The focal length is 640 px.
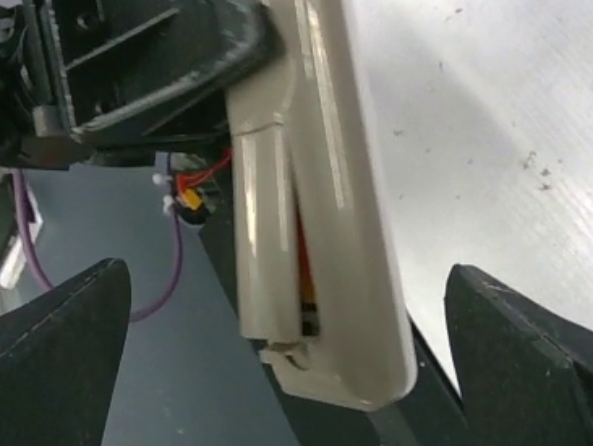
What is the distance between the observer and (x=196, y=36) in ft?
0.560

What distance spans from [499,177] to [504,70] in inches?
2.28

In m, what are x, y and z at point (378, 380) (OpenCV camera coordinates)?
(0.020, 0.039, 0.162)

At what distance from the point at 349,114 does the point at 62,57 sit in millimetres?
103

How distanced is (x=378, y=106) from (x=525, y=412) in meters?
0.324

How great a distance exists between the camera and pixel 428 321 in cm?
38.0

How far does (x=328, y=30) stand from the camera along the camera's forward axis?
0.510 ft

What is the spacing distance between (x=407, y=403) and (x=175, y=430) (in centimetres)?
26.9

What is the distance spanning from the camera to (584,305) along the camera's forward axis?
0.312m

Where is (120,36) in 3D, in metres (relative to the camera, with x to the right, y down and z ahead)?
(-0.053, -0.057, 0.191)

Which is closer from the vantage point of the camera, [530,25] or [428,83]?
[530,25]

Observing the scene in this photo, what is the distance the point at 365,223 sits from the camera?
6.24 inches

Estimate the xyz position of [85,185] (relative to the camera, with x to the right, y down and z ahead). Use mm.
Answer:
(-239, -43, 722)

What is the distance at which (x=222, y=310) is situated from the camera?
0.526 m

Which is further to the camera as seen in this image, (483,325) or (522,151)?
(522,151)

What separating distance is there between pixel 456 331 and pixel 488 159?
8.92 inches

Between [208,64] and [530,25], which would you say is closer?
[208,64]

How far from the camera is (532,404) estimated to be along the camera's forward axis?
97 mm

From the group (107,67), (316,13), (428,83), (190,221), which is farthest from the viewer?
(190,221)

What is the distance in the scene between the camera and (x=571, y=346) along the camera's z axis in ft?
0.308

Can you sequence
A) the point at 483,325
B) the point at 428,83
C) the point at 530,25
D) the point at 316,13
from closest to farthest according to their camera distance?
the point at 483,325 < the point at 316,13 < the point at 530,25 < the point at 428,83

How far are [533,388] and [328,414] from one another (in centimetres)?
35.9

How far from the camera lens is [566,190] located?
318 mm
